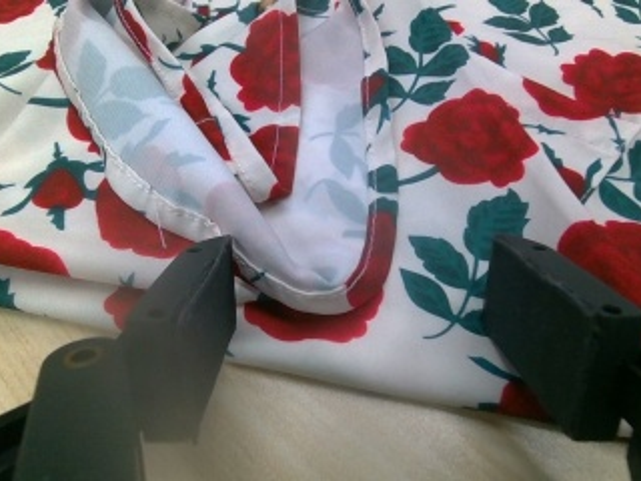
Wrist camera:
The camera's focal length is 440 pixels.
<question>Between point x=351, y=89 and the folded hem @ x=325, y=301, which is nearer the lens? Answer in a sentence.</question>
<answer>Of the two, the folded hem @ x=325, y=301 and point x=351, y=89, the one nearest the camera is the folded hem @ x=325, y=301.</answer>
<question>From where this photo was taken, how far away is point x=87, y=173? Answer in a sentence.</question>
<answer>The distance from the camera to point x=87, y=173 comes out to 11.6 cm.</answer>
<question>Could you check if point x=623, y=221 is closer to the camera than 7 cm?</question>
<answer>no</answer>
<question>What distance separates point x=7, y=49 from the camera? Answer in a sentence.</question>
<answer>The camera depth at point x=7, y=49 is 15.8 cm.</answer>
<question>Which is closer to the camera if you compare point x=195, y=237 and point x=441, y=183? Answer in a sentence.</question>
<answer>Checking point x=195, y=237 against point x=441, y=183, the one with less depth is point x=195, y=237.</answer>
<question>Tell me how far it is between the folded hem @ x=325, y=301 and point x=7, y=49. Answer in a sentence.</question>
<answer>The 3D distance between the folded hem @ x=325, y=301 and point x=7, y=49 comes to 15.4 cm.</answer>
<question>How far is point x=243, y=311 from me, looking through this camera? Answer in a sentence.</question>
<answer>The z-distance from the camera to point x=243, y=311 is 10.6 cm.</answer>
